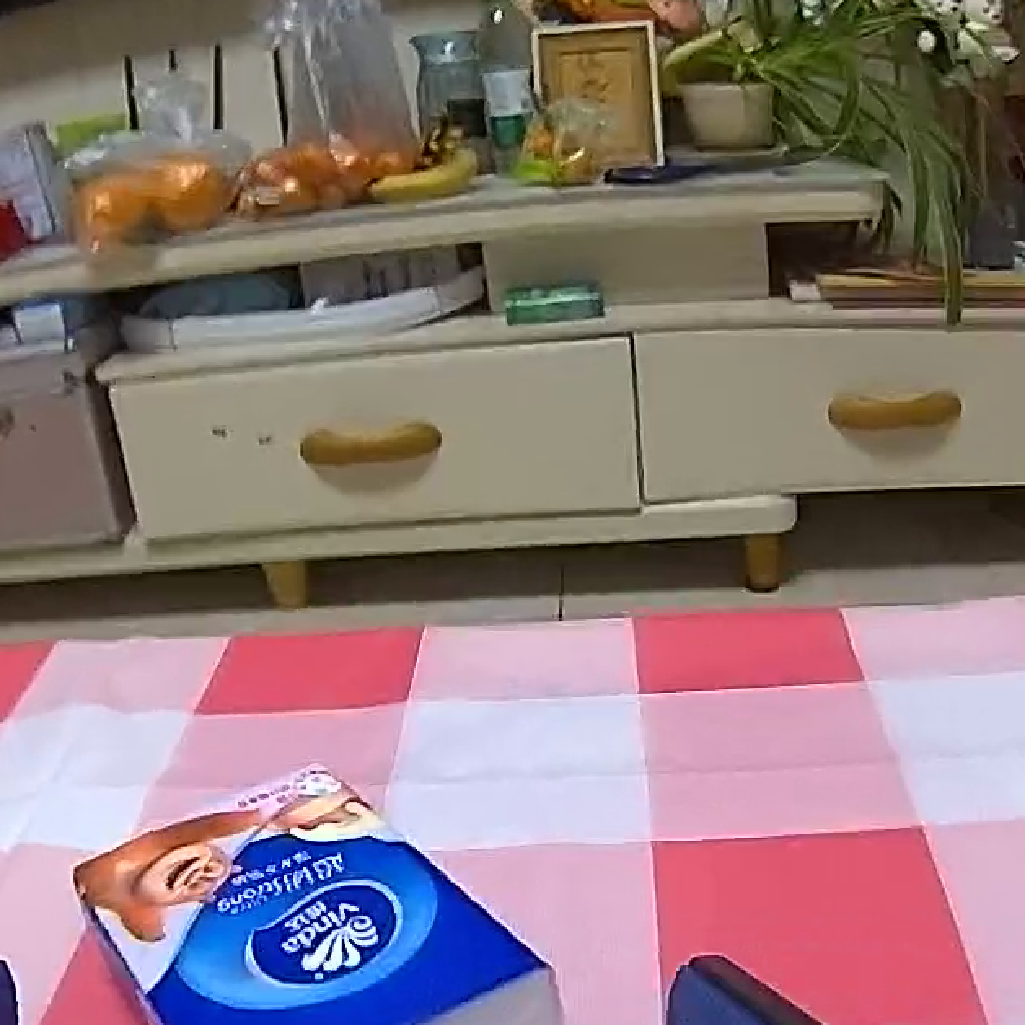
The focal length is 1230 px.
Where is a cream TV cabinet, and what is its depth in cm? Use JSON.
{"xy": [416, 431], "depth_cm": 116.1}
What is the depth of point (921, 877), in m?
0.200
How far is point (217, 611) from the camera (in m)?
1.334
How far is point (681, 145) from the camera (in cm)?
112.3
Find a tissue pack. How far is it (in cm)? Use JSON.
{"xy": [326, 983], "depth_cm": 16.6}
